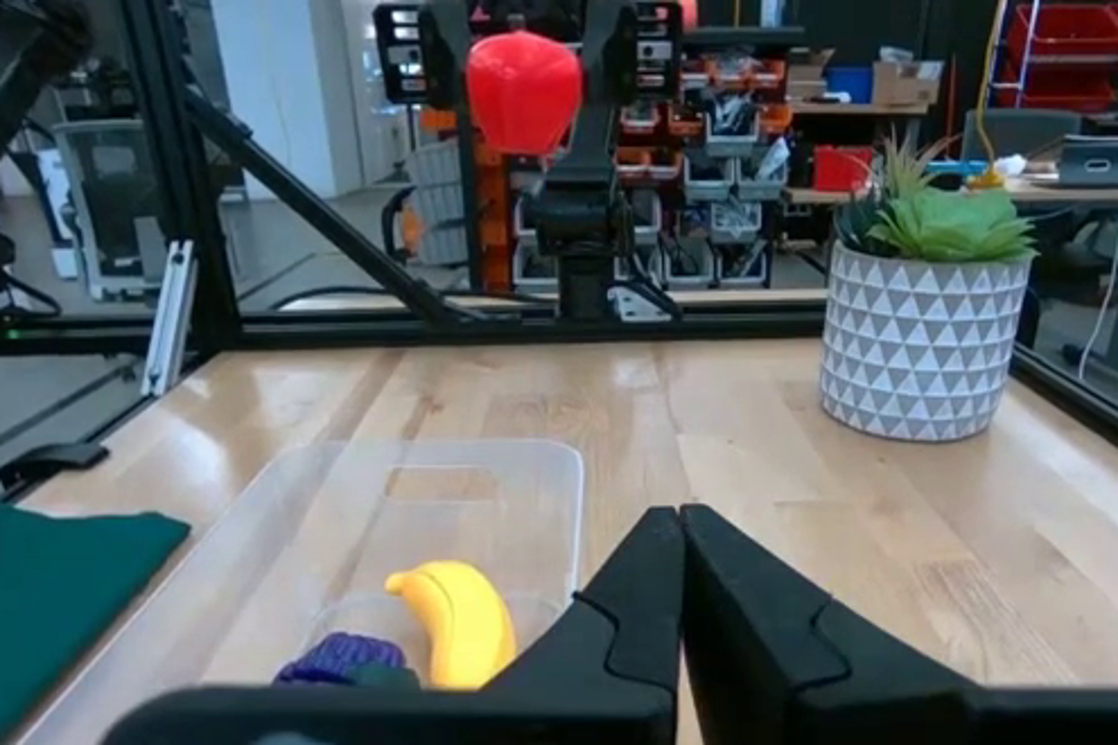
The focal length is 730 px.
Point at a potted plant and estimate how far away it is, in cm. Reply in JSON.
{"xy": [933, 247], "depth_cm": 46.1}
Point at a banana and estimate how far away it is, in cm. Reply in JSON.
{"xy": [448, 594], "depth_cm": 30.7}
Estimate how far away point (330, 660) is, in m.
0.251
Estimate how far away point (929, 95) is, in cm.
348.2
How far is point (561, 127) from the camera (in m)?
0.369
